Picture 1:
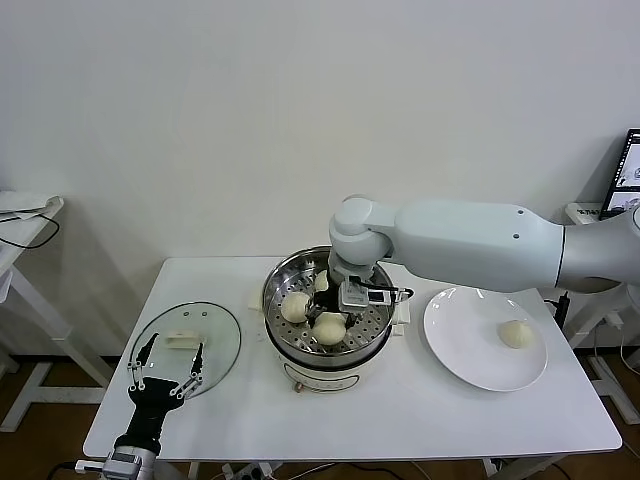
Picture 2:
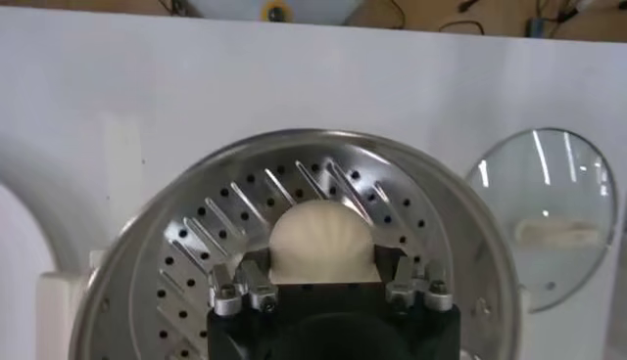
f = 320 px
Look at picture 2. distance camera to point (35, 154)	35.2 cm
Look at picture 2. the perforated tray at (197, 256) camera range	25.7 cm
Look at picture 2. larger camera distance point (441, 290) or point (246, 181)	point (246, 181)
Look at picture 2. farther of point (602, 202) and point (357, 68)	point (602, 202)
